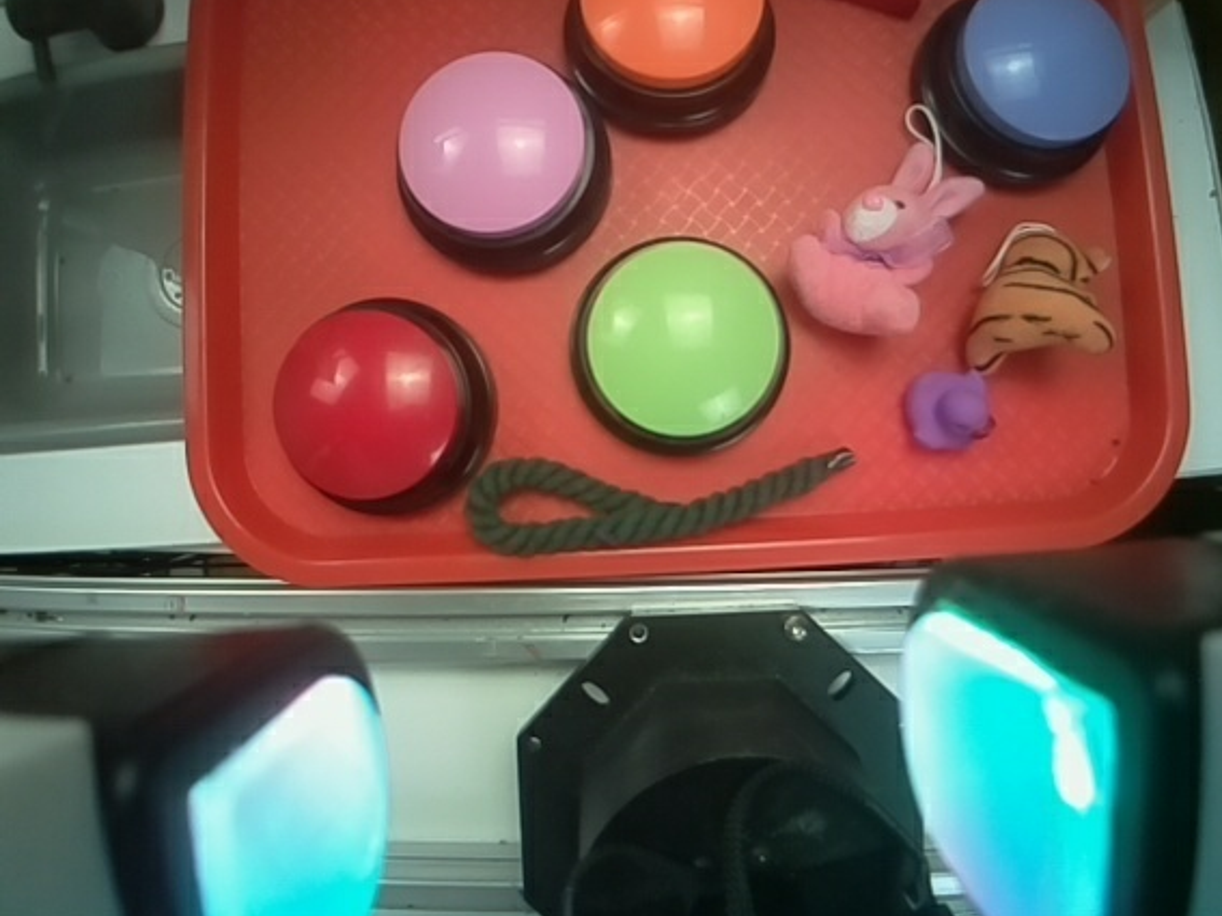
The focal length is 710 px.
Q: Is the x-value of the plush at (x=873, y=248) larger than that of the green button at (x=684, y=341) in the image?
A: yes
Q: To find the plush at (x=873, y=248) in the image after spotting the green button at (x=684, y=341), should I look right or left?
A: right
